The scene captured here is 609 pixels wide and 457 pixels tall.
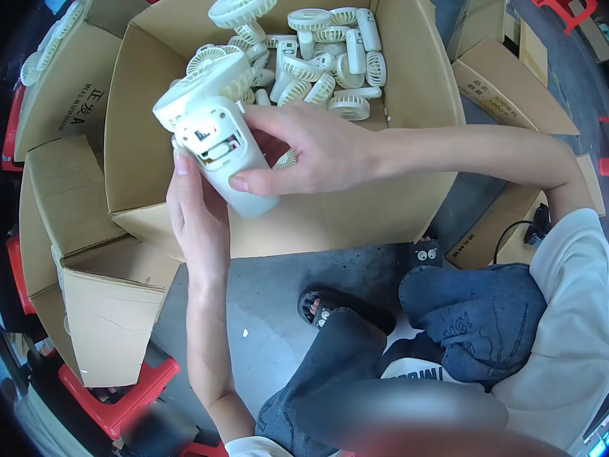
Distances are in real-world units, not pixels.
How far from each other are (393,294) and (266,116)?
54.4 centimetres

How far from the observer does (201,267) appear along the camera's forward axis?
17.4 centimetres

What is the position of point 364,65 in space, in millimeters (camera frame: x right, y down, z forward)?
(125, -362, 416)

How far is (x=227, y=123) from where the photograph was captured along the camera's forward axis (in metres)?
0.130

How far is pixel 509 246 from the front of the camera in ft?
1.141

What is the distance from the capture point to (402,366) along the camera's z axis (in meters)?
0.251

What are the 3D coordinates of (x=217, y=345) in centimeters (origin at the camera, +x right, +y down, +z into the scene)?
(-10.5, 13.7, 23.9)

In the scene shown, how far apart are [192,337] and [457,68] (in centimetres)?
71.6

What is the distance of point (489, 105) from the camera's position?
41.2 centimetres

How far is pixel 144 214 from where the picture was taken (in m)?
0.306

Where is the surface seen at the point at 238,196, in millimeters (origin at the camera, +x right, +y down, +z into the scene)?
(-53, -26, 182)

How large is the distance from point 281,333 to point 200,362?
43.1 cm

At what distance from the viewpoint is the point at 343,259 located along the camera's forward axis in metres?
0.573

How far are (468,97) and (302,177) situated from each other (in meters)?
0.625

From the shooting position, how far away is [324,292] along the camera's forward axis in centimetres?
58.9

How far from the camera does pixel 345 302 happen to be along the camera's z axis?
1.921 ft

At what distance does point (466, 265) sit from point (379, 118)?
399 millimetres
